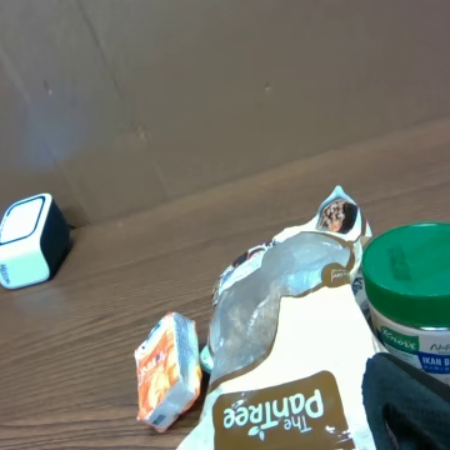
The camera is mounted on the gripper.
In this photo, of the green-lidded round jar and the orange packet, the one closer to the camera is the green-lidded round jar.
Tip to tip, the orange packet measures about 8.0 cm.
